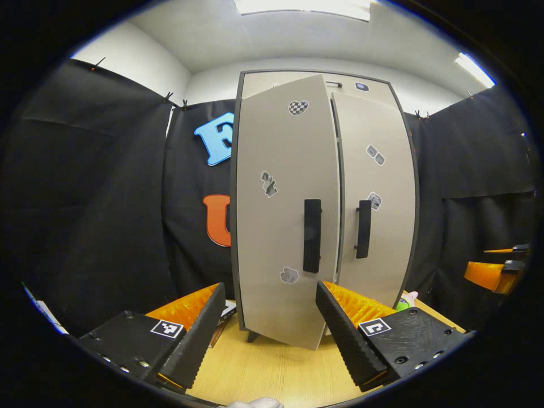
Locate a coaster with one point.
coaster not found
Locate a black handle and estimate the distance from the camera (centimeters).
column 312, row 235, 32.1 centimetres
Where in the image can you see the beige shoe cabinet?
column 321, row 187
